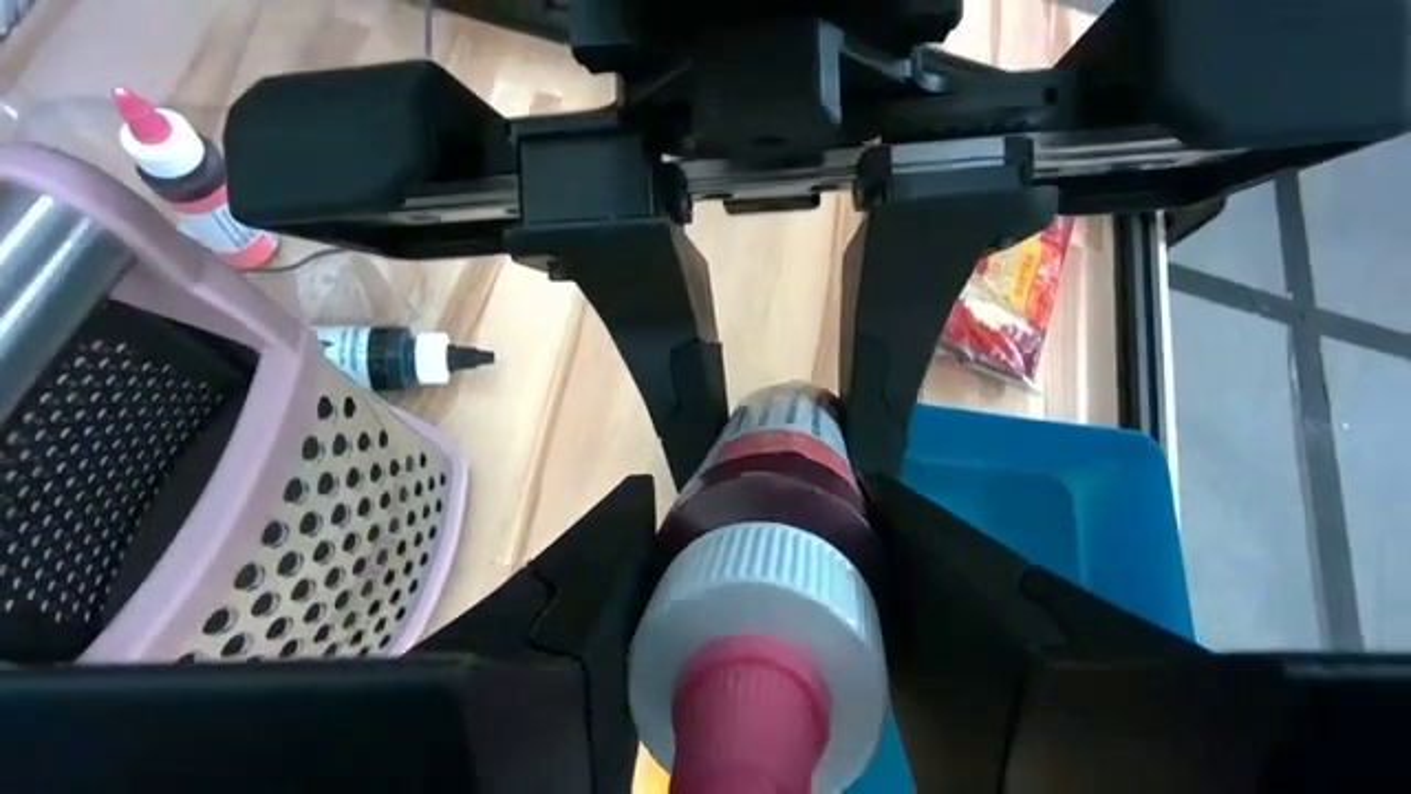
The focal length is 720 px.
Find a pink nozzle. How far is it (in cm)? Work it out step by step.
Pixel: (752, 691)
Edge pixels: (673, 714), (827, 714)
Span in the image = 827 - 673 = 154 px
Physical span ≈ 1.5 cm
Distance = focal length · physical span / span in the image = 720 · 1.5 / 154 = 7.0 cm
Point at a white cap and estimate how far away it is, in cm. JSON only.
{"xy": [761, 581], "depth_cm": 6.9}
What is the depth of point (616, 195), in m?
0.13
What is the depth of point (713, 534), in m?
0.08
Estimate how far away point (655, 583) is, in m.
0.09
